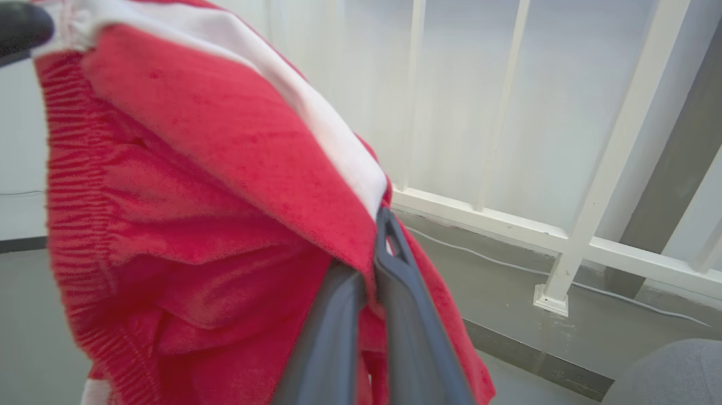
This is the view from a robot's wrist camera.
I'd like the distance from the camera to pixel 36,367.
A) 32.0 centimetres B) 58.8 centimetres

B

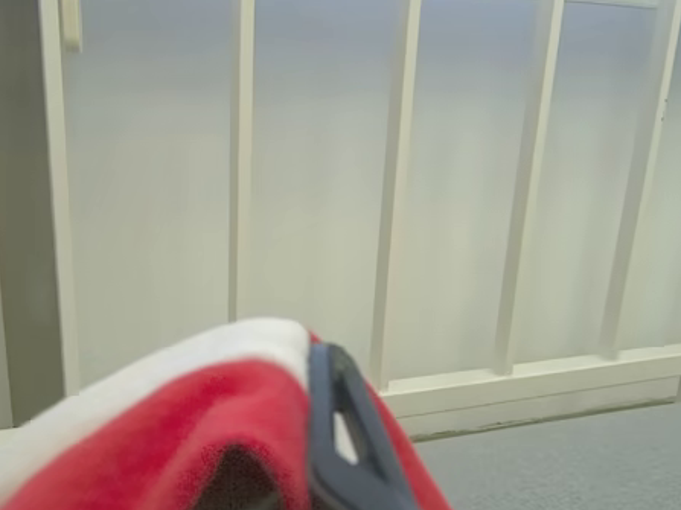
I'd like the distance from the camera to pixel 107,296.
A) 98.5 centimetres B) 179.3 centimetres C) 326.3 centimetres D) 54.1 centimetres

A

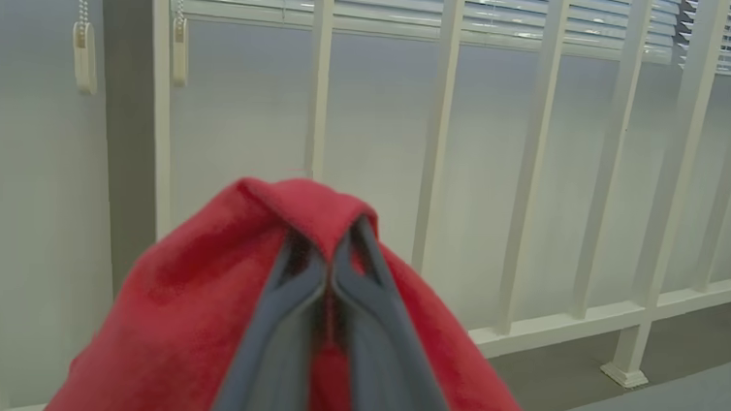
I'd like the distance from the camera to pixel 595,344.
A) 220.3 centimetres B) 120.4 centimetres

B

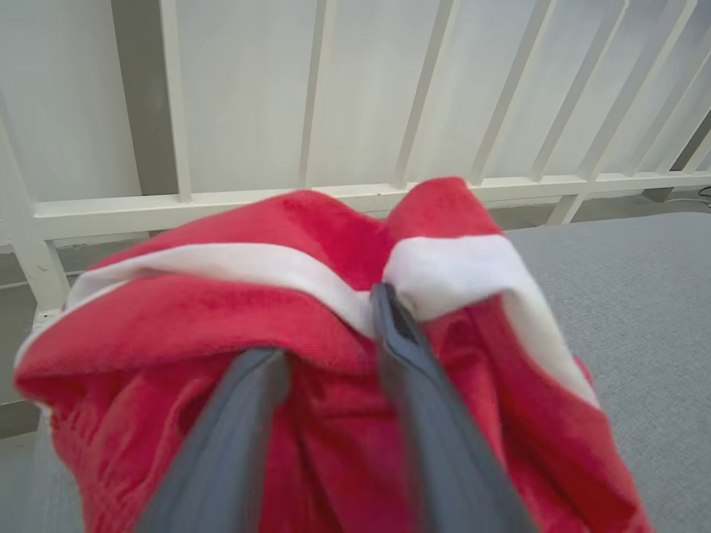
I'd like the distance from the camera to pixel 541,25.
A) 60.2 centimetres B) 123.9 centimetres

A

